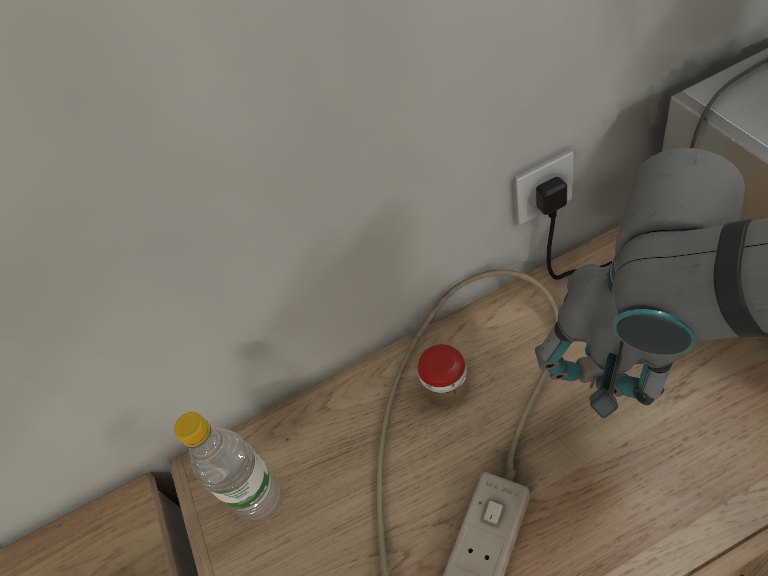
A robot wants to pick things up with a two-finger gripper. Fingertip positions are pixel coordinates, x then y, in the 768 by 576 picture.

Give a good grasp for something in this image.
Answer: [[412, 382], [474, 367]]

